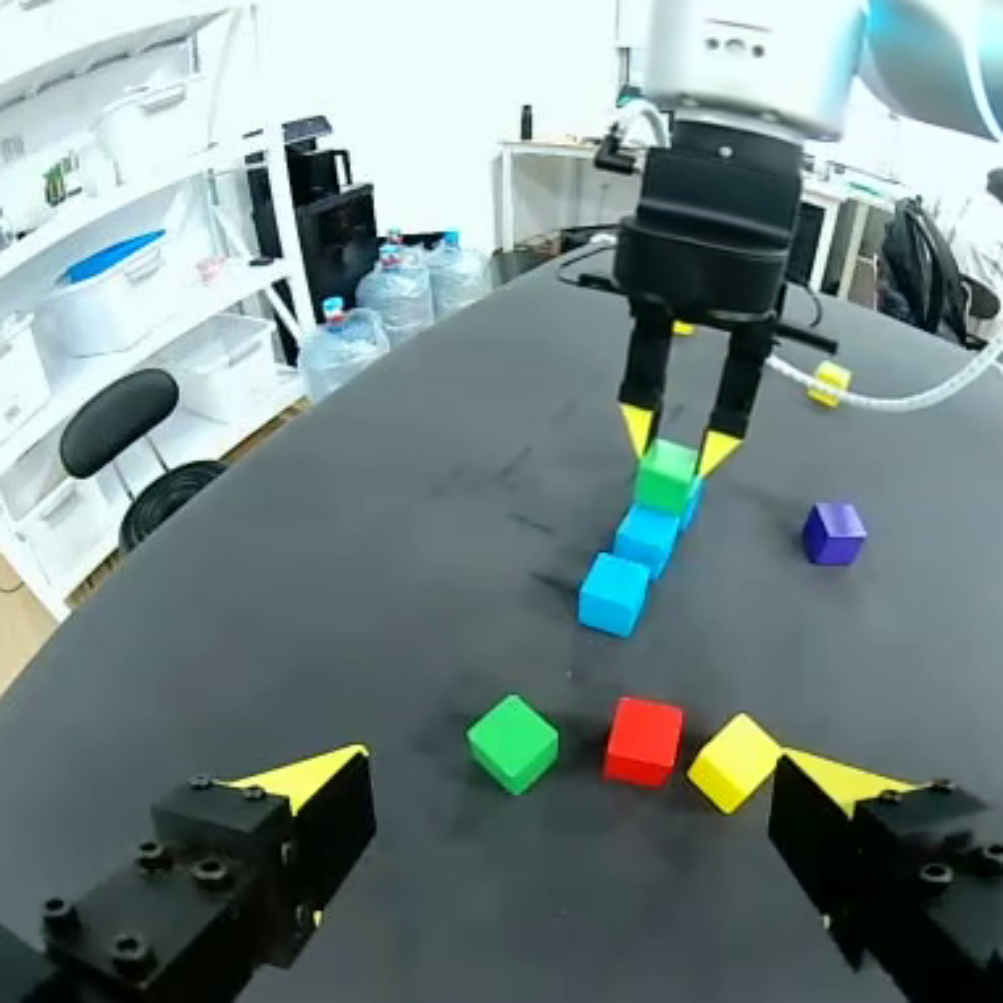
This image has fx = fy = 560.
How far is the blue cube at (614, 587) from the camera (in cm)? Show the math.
True size ~ 4.0 cm
Edges: (603, 629), (623, 558)
Size in the image = sqrt((623 - 603)**2 + (629 - 558)**2) = 74 px
Distance from the camera = focal length * true size / size in the image = 560 * 4.0 / 74 = 30.3 cm
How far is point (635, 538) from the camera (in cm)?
31.8
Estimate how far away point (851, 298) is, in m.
2.25
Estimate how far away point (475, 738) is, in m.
0.23
